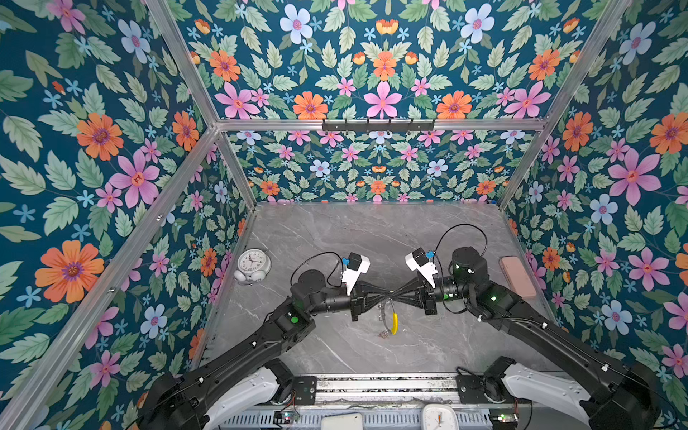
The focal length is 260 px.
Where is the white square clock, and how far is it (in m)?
(437, 416), 0.692 m
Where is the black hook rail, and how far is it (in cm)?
(415, 126), 93.7 cm
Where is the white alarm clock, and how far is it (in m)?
(253, 264), 0.977 m
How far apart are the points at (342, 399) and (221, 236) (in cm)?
73.8
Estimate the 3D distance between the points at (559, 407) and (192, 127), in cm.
122.3
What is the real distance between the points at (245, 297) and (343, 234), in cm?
44.3
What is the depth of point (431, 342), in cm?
84.7
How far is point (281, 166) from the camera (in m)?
1.113
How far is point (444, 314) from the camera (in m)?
0.905
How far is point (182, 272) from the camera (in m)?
0.829
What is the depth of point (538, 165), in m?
1.026
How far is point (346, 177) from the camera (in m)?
1.162
